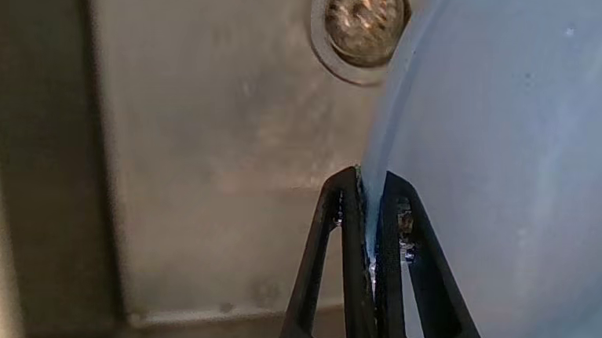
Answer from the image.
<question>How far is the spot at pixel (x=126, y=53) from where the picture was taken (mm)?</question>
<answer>442 mm</answer>
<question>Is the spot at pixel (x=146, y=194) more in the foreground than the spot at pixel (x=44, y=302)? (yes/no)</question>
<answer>no</answer>
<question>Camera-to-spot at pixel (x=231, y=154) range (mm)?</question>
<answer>469 mm</answer>
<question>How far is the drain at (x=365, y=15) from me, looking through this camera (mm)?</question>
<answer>474 mm</answer>
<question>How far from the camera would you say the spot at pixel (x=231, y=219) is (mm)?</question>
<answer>476 mm</answer>
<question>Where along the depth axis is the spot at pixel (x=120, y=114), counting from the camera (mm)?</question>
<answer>445 mm</answer>
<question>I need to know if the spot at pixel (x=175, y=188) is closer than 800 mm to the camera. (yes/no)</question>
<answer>yes</answer>
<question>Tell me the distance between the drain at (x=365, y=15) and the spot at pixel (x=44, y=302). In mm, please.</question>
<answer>352 mm</answer>
